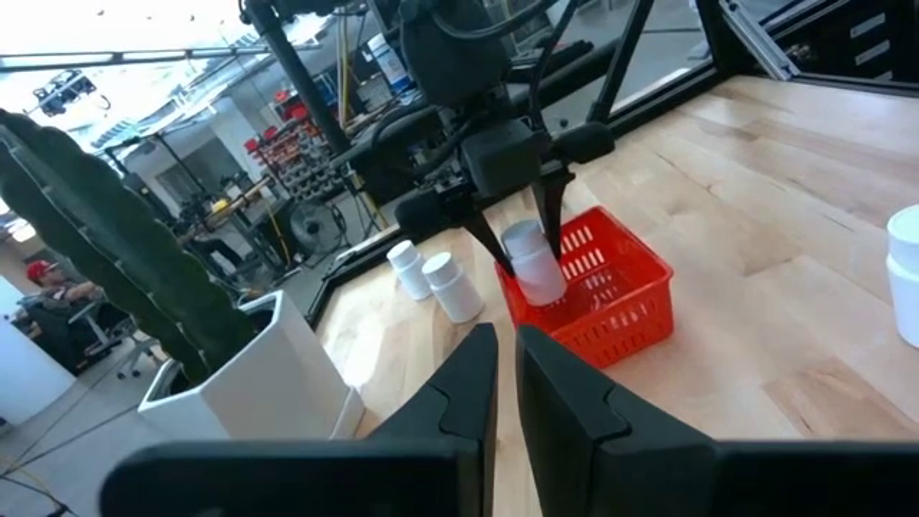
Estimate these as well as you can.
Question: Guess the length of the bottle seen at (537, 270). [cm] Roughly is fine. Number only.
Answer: 8

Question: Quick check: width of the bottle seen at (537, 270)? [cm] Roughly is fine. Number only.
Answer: 4

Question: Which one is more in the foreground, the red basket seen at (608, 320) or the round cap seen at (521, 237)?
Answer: red basket

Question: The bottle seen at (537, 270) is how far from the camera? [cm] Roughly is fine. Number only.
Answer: 41

